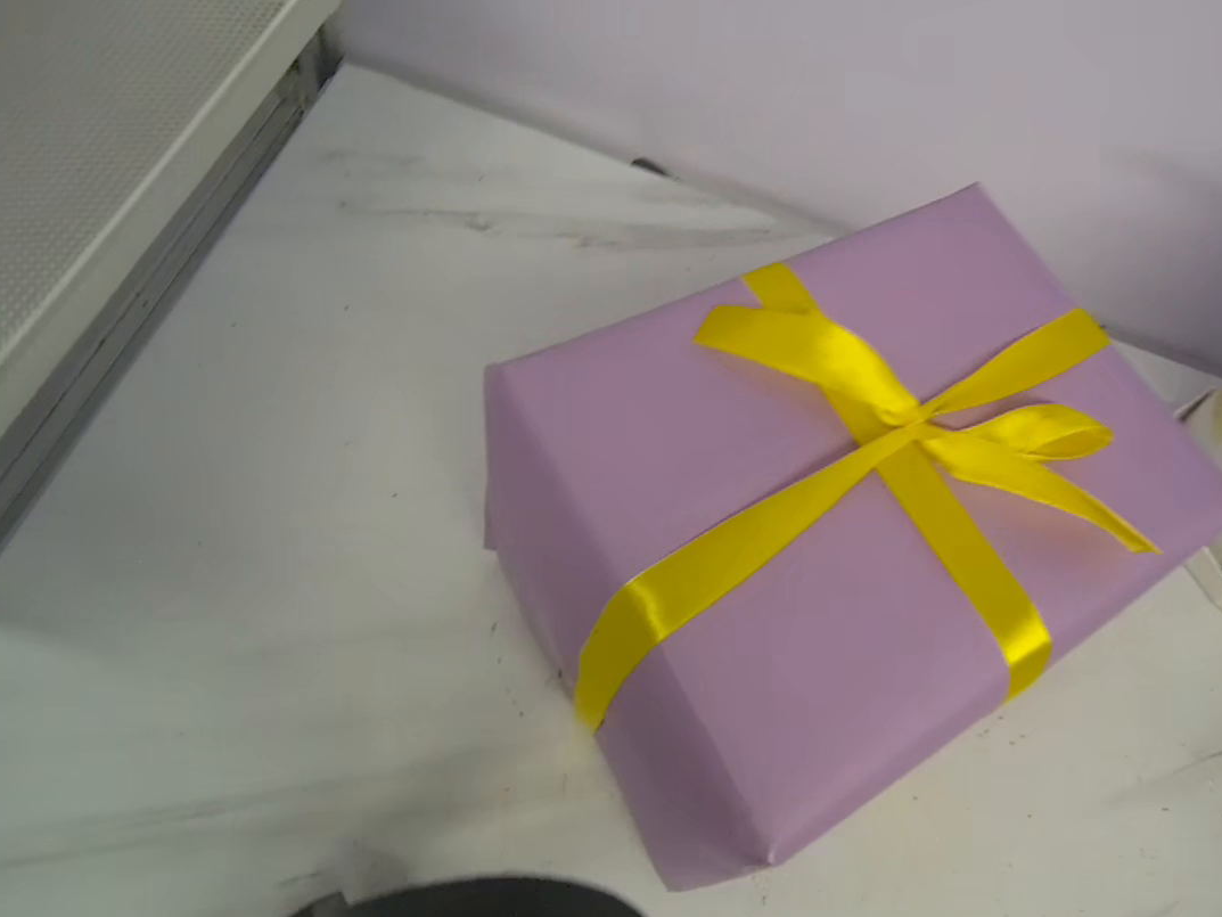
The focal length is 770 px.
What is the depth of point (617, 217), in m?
0.47
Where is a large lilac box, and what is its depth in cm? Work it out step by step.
Pixel: (670, 456)
Edge pixels: (737, 277), (970, 726)
Size in pixels = sqrt((970 - 737)^2 + (726 - 277)^2) = 506 px
Real size: about 16.6 cm
Distance from the camera = focal length * real size / size in pixels = 770 * 16.6 / 506 = 25.3 cm
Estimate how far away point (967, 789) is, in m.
0.36
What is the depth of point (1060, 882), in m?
0.35
